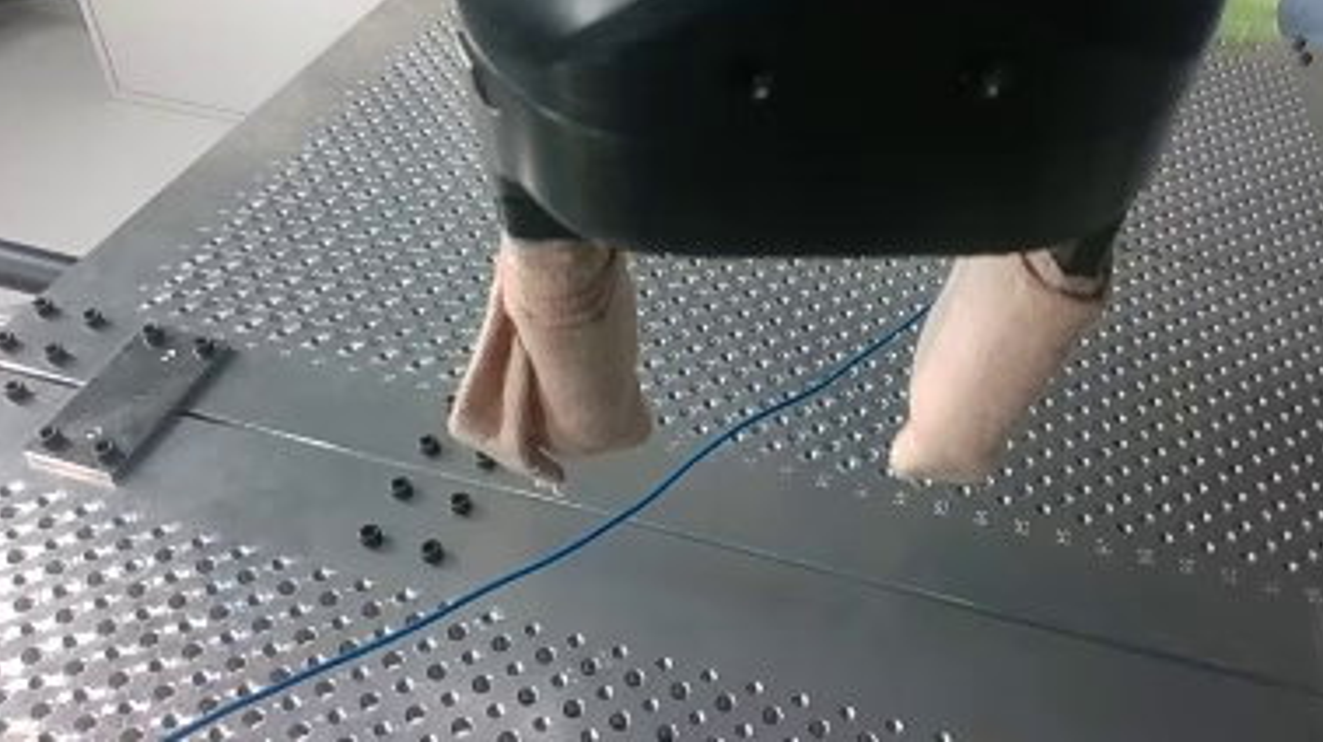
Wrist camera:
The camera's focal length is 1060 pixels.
[request] Please estimate the real-world length of the small bolted metal plate seen at (x=85, y=446), taking its longest visible dimension. Give it in mm. Answer in JSON.
[reply] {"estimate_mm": 98}
[request] Let me know the depth of the small bolted metal plate seen at (x=85, y=446). Give it in mm. Answer in JSON.
[reply] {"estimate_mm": 516}
